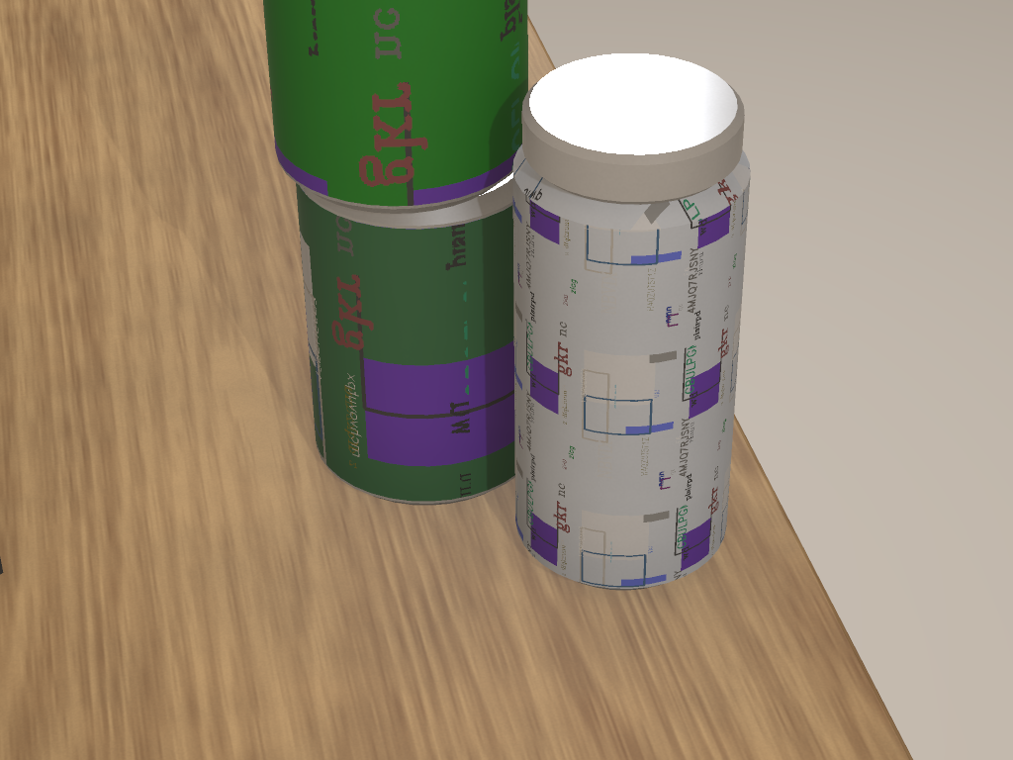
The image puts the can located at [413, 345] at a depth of 636 mm.
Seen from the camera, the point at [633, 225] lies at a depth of 562 mm.
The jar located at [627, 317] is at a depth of 578 mm.
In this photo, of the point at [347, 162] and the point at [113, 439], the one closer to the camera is the point at [347, 162].
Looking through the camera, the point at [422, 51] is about 575 mm away.
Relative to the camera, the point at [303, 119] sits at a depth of 598 mm.
